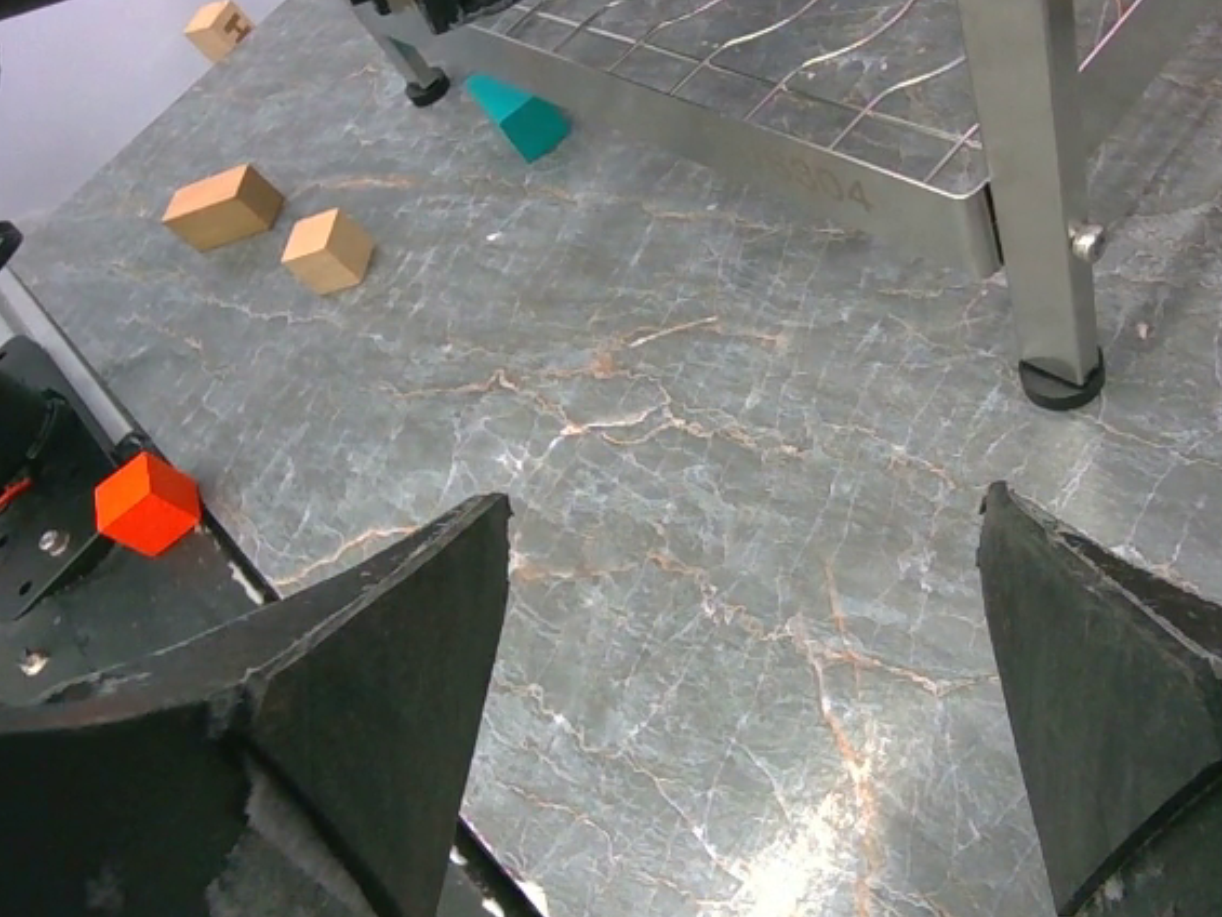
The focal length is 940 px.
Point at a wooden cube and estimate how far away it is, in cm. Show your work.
Pixel: (226, 208)
Edge pixels: (172, 227), (276, 189)
Size in pixels = sqrt((276 - 172)^2 + (227 - 189)^2) = 111 px
Physical size ≈ 5.6 cm
Depth = focal length * physical size / size in pixels = 940 * 5.6 / 111 = 47.4 cm
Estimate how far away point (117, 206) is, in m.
0.56
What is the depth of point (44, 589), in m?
0.37
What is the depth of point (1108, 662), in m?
0.10
